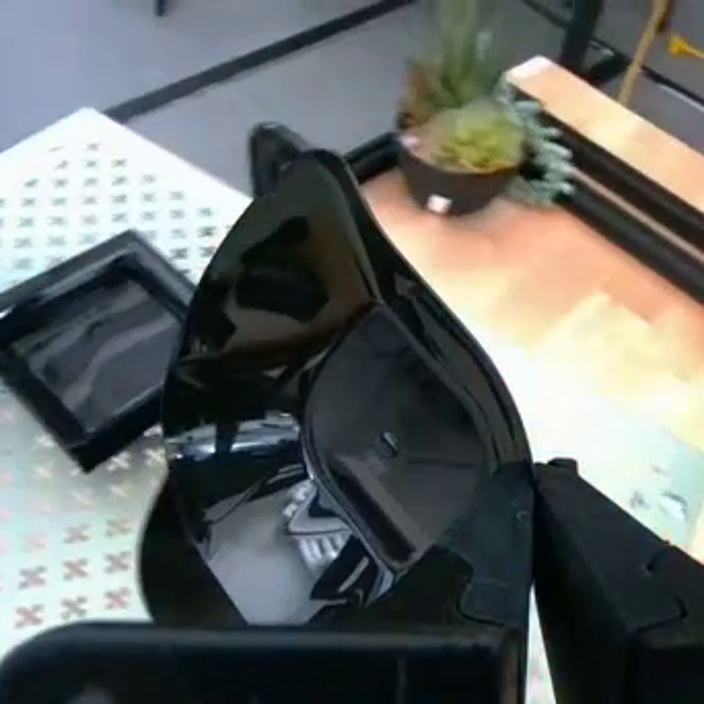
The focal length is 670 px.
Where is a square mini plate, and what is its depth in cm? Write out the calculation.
Pixel: (77, 332)
Edges: (23, 398), (170, 266)
Apparent size = sqrt((170 - 23)^2 + (398 - 266)^2) = 198 px
Actual size ≈ 6.6 cm
Depth = focal length * actual size / apparent size = 670 * 6.6 / 198 = 22.3 cm
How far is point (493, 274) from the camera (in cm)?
50.3
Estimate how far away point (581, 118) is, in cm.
63.0
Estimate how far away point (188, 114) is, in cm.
179.7
